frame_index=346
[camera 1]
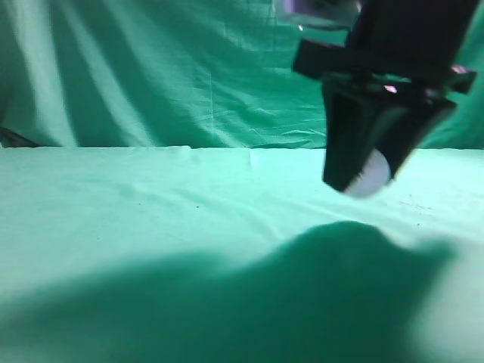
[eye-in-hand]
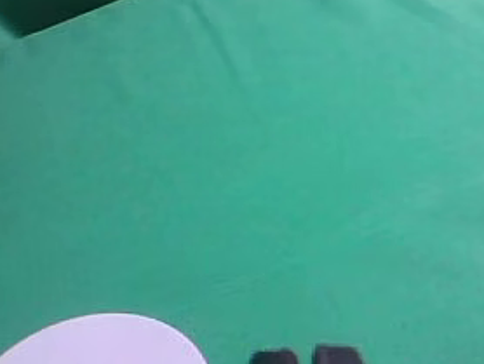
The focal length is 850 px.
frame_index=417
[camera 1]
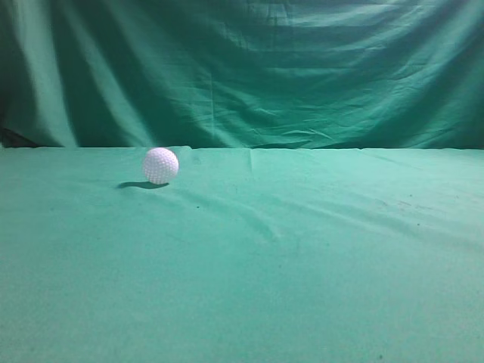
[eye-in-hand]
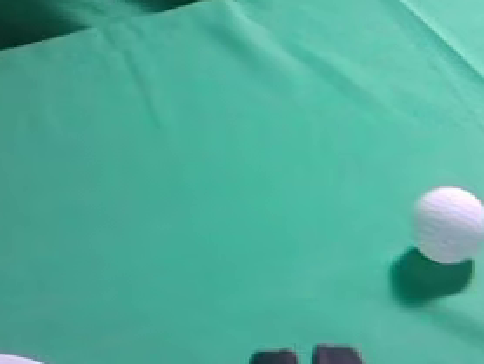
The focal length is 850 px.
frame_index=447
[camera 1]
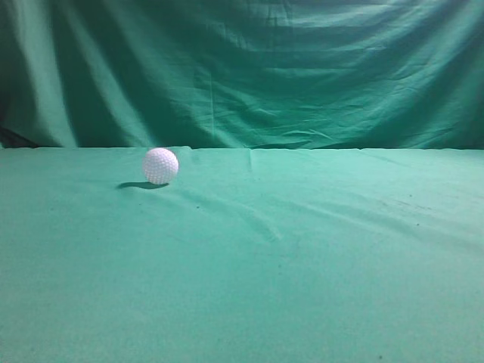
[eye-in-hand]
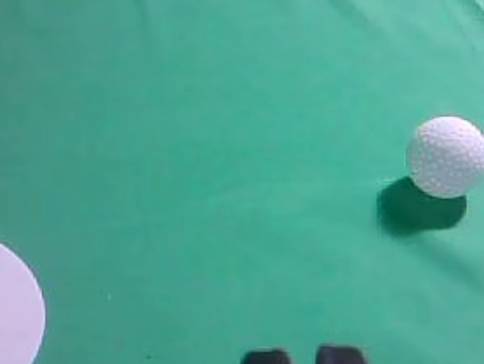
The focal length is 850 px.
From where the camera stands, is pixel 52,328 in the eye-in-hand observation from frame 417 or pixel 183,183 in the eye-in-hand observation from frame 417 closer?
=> pixel 52,328 in the eye-in-hand observation from frame 417
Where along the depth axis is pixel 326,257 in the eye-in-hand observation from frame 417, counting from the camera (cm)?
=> 46.3cm
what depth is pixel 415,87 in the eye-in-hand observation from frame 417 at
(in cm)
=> 58.9cm
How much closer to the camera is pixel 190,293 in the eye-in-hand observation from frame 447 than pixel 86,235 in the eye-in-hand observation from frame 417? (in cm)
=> 13.6cm
